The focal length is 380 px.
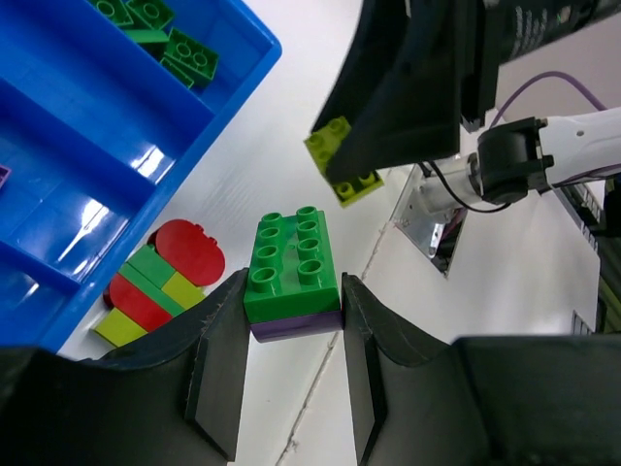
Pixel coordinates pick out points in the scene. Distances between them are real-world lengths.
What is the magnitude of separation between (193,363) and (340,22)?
551 millimetres

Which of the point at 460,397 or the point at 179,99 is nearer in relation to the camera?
the point at 460,397

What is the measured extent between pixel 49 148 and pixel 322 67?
0.33 meters

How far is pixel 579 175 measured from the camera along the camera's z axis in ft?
1.36

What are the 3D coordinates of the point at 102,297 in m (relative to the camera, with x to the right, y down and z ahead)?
(-0.164, 0.050, 0.292)

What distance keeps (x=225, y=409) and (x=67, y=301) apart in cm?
23.0

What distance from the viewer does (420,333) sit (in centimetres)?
8.7

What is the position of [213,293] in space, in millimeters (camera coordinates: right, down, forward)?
(-31, 19, 118)

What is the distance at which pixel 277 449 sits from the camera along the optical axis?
35.0 centimetres

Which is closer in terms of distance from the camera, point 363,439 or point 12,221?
point 363,439

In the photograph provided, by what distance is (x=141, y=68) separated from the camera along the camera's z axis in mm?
299

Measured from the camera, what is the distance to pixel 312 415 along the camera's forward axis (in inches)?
14.75

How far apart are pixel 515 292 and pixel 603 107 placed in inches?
13.87

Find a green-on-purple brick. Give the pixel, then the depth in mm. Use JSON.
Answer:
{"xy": [291, 271], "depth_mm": 136}

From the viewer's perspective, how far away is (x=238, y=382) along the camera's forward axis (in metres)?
0.11

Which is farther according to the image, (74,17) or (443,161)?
(443,161)

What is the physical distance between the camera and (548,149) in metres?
0.41

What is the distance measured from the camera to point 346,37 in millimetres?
523
